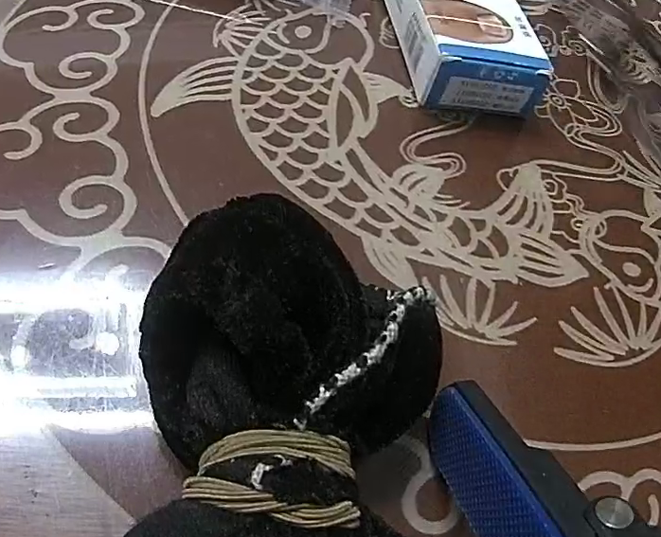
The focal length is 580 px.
<question>distance from camera to the black velvet pouch near (254, 446)? Answer in cm.</question>
<answer>Around 8.6 cm.</answer>
